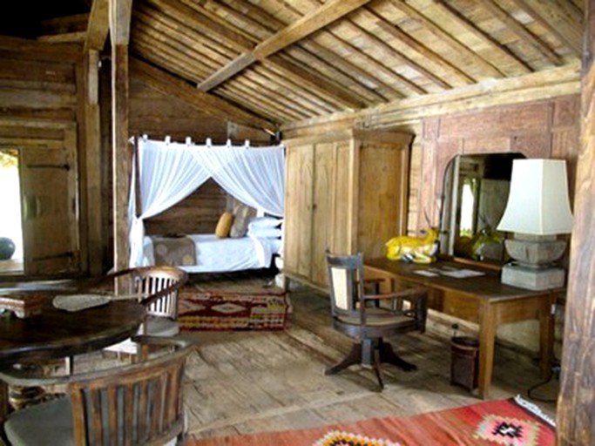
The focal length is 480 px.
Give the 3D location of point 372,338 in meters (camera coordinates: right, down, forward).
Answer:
(0.50, 0.77, 3.22)

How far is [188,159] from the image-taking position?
20.9 ft

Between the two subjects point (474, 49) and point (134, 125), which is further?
point (134, 125)

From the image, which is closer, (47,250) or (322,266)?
(322,266)

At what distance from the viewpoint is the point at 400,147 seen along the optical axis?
477cm

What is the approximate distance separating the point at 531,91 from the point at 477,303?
1.68 meters

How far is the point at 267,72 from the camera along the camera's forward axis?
18.4 ft

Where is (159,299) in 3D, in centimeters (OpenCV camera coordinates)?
(-83, 46, 293)

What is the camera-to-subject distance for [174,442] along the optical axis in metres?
1.78

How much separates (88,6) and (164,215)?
3019 mm

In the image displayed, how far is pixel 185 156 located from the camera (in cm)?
634

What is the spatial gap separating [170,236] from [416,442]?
4.88 meters

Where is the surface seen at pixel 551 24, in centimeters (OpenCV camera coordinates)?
(154, -121, 294)

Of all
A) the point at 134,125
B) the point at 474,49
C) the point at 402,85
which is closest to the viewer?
the point at 474,49

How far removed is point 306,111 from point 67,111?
325cm

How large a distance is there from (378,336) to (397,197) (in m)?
2.02

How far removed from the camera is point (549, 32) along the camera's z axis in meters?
3.04

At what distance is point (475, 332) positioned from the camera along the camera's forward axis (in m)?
4.05

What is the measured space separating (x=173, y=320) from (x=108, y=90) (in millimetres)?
4888

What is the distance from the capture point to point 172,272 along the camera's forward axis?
3145mm

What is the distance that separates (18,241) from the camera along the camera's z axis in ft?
29.3

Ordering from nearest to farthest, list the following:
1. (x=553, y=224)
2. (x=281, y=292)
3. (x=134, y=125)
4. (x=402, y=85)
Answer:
1. (x=553, y=224)
2. (x=402, y=85)
3. (x=281, y=292)
4. (x=134, y=125)

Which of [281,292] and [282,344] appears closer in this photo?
[282,344]
